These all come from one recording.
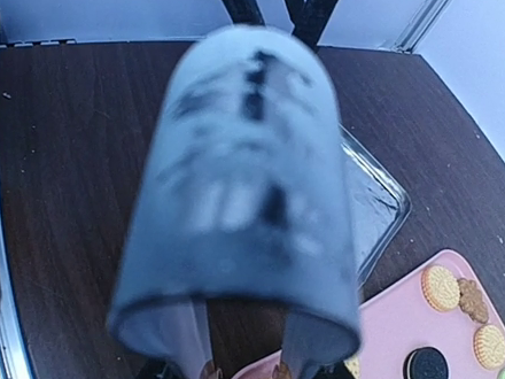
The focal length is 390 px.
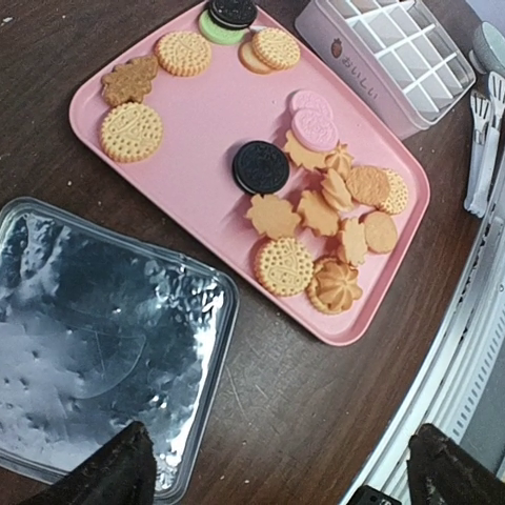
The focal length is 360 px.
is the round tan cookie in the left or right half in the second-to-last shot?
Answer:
right
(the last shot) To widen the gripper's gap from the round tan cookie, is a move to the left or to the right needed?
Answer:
right
